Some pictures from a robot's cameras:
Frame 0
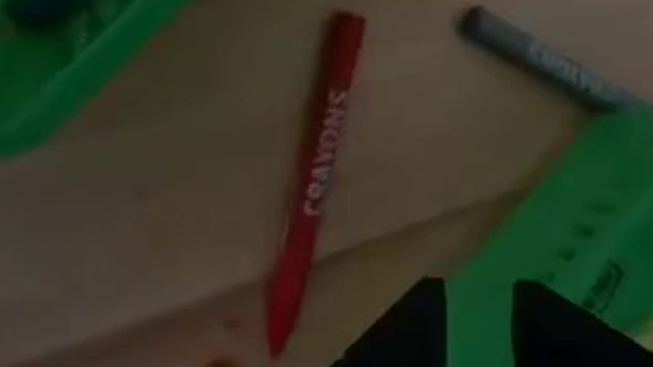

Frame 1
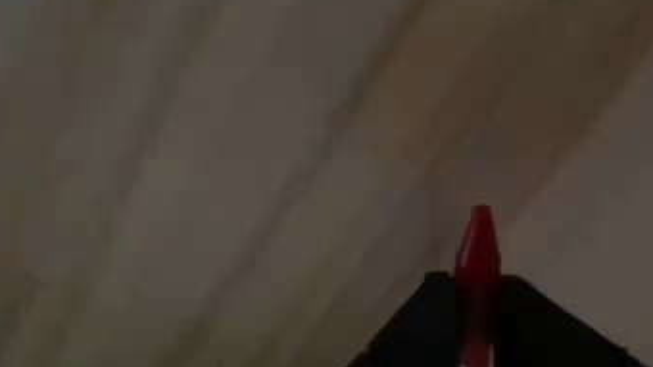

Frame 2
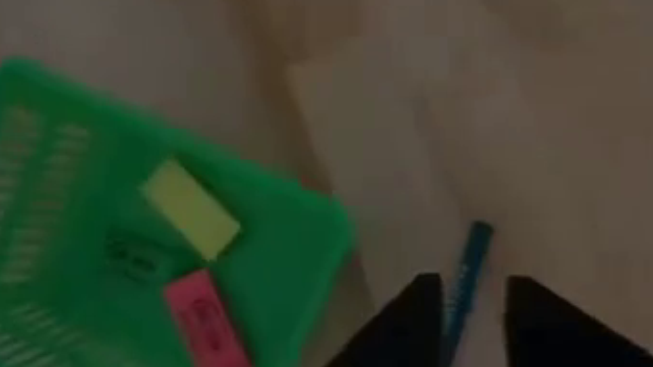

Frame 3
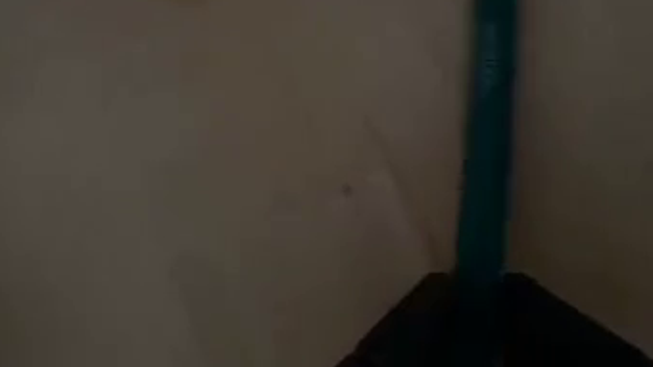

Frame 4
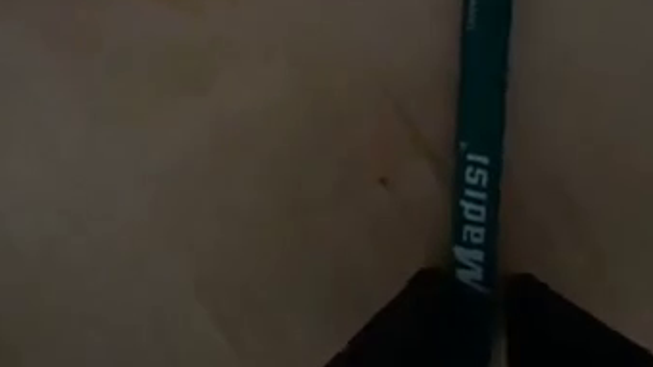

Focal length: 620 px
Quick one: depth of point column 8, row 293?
I'd say 9.7cm.
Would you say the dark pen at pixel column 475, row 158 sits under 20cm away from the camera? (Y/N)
Y
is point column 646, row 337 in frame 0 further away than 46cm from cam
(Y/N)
N
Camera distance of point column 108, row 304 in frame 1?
Around 16.8cm.
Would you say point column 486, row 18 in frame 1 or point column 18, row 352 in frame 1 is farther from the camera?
That would be point column 18, row 352 in frame 1.
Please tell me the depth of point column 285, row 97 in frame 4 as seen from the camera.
Point column 285, row 97 in frame 4 sits about 8.4cm away.
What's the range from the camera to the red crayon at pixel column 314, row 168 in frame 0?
16.1cm from the camera.
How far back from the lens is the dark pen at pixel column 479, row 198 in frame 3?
That's 9.7cm.
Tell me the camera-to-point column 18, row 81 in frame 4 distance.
Point column 18, row 81 in frame 4 sits about 9.2cm away.
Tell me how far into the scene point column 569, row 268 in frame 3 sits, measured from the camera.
It's roughly 9.8cm from the lens.
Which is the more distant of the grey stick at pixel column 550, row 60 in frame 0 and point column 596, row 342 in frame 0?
The grey stick at pixel column 550, row 60 in frame 0 is the farther one.
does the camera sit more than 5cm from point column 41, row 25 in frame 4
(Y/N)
Y
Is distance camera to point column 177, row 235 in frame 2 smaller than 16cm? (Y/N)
N
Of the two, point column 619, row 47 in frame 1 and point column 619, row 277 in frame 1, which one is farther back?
I'd go with point column 619, row 277 in frame 1.
